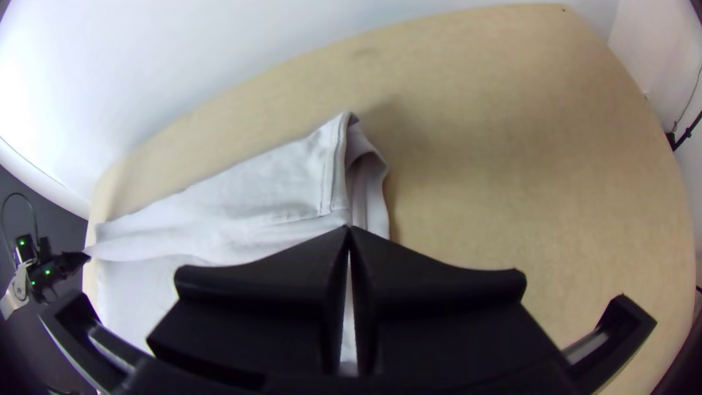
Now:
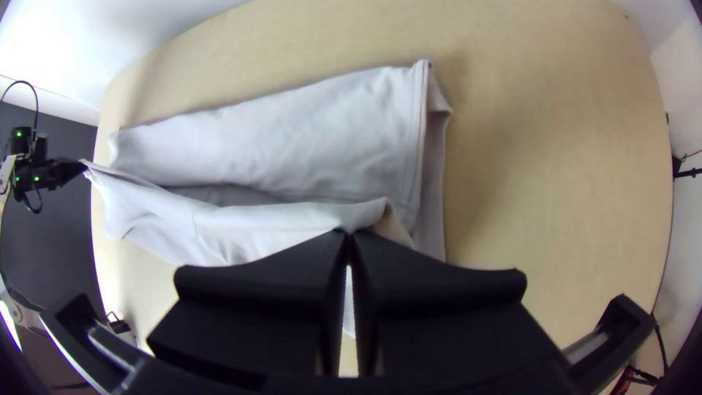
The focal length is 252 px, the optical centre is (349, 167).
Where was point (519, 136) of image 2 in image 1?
[472, 159]
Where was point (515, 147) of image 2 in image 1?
[470, 172]
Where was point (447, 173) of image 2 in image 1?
[397, 223]
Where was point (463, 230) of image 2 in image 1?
hidden
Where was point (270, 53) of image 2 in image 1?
[224, 142]
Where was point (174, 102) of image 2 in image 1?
[149, 195]
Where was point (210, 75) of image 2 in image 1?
[177, 168]
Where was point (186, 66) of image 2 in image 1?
[159, 161]
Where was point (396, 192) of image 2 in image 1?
hidden
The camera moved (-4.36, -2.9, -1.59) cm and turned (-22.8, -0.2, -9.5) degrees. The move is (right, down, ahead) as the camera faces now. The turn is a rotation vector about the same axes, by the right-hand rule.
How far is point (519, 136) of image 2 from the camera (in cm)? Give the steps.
In image 1: (472, 159)
Lens distortion: too large to triangulate
Estimated depth ≈ 16.8 cm
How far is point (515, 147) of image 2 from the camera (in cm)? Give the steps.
In image 1: (470, 172)
Lens distortion: too large to triangulate
Estimated depth ≈ 16.8 cm
